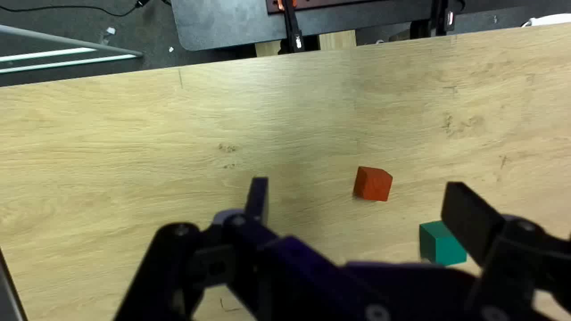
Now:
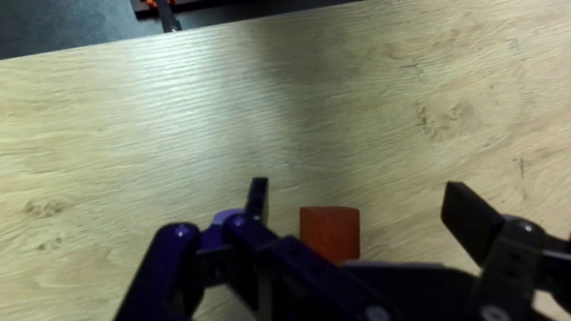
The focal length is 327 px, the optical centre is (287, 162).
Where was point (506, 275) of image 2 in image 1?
on the gripper
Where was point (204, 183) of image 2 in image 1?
[308, 146]
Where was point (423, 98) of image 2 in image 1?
[451, 110]
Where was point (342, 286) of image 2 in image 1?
on the gripper
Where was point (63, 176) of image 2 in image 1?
[237, 132]
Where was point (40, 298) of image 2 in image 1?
[222, 191]
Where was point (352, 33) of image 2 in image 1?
[416, 61]
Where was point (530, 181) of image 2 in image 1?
[506, 171]
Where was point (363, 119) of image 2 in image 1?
[408, 119]
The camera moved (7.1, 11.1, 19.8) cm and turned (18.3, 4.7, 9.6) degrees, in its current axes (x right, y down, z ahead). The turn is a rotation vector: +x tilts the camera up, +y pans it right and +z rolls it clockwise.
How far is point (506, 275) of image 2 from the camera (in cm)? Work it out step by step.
In image 1: it moves with the camera, so can't triangulate
Depth by eye: about 8.5 cm
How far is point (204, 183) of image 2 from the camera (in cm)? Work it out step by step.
In image 1: (308, 146)
Lens distortion: small
Without the rotation = (308, 146) rotated by (-18.3, -4.7, -9.6) degrees = (287, 251)
Disparity in x = 287 - 204 = 83 px
Pixels from centre = 287 - 287 = 0 px
Depth = (focal length * move right - pixels from centre * move ahead) / disparity = (327 * 7.1 - 0 * 19.8) / 83 = (2321.7 - 0) / 83 = 2321.7 / 83 = 28.0 cm
